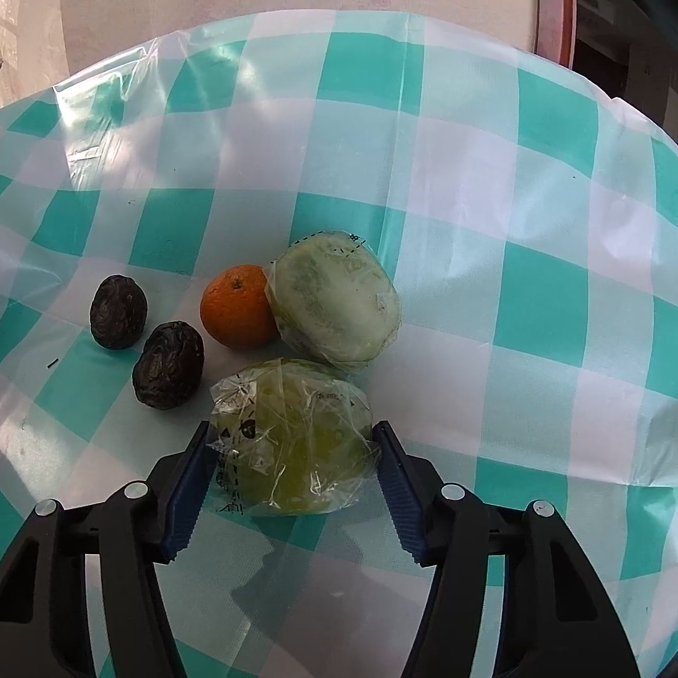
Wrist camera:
Q: Picture a shutter sliding down over the image from the top. Which gets covered first: the green fruit located at (293, 427) or the dark round fruit located at (118, 306)?
A: The dark round fruit.
Q: Trading the positions of the dark fruit partly hidden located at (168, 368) and the green fruit located at (293, 427), which of them, the dark fruit partly hidden or the green fruit located at (293, 427), moves to the left?
A: The green fruit.
Q: If you had to point to where the dark round fruit located at (118, 306) is, would you point left or right of centre?
A: Left.
Q: In the camera image, which one lacks the other on its right side: the dark round fruit located at (118, 306) or the green fruit located at (293, 427)?
A: The green fruit.
Q: With only the camera's flash as light, would the dark round fruit located at (118, 306) receive more flash light than the green fruit located at (293, 427)?
A: No.
Q: If you push the dark fruit partly hidden toward the centre of the photo, on which side of it are you, right or left?
A: Left.
